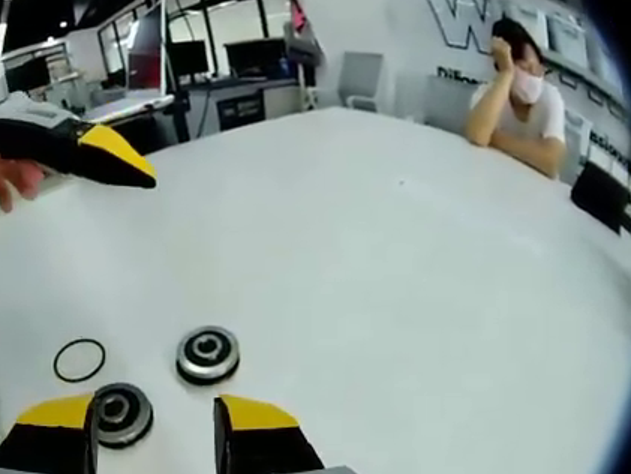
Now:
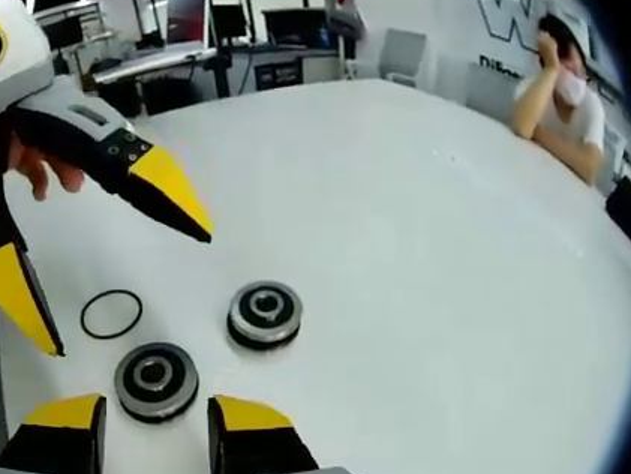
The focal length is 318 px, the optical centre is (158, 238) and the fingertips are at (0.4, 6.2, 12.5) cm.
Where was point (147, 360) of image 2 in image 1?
[109, 398]
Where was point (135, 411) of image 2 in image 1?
[101, 439]
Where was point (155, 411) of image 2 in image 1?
[118, 438]
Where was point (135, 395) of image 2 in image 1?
[100, 426]
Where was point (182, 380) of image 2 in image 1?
[137, 413]
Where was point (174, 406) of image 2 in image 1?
[133, 433]
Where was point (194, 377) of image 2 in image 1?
[148, 410]
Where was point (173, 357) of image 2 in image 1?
[130, 395]
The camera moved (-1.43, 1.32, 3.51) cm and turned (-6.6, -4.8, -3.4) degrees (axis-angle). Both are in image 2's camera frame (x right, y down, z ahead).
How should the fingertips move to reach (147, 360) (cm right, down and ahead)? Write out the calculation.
Match in image 1: (109, 398)
Lens distortion: too large to triangulate
Estimated depth ~ 15.2 cm
Right of the camera ~ -0.5 cm
Down from the camera ~ 6.2 cm
Offset = (right, down, depth) - fingertips = (-0.5, 6.2, 15.2) - (0.4, 6.2, 12.5) = (-0.9, 0.0, 2.7) cm
Between the fingers? no
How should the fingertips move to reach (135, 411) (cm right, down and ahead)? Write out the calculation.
Match in image 1: (101, 439)
Lens distortion: too large to triangulate
Estimated depth ~ 13.6 cm
Right of the camera ~ -1.1 cm
Down from the camera ~ 8.3 cm
Offset = (right, down, depth) - fingertips = (-1.1, 8.3, 13.6) - (0.4, 6.2, 12.5) = (-1.5, 2.1, 1.1) cm
Between the fingers? no
